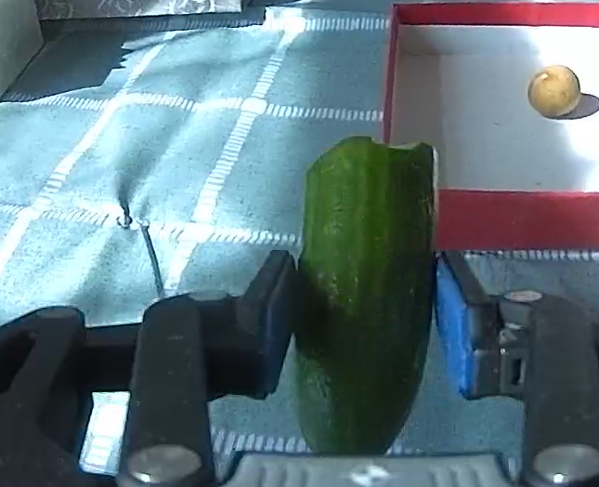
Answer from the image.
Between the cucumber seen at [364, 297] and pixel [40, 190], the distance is 25 cm.
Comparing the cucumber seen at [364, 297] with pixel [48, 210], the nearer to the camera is the cucumber seen at [364, 297].
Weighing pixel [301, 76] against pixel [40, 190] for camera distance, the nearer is pixel [40, 190].
